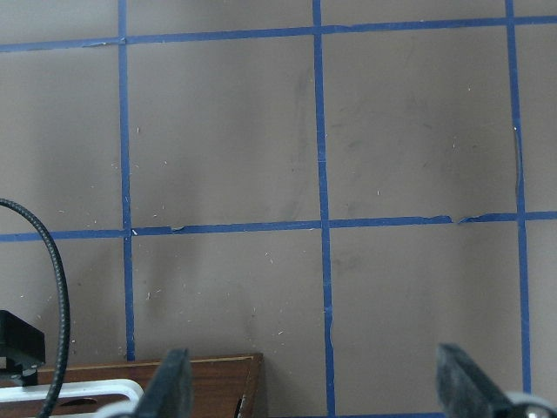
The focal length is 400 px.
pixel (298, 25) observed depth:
496 mm
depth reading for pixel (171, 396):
121 mm
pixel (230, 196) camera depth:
497 mm
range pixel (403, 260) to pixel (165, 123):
337 mm
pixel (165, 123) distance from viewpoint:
500 mm
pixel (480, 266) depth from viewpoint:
490 mm
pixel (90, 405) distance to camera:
377 mm
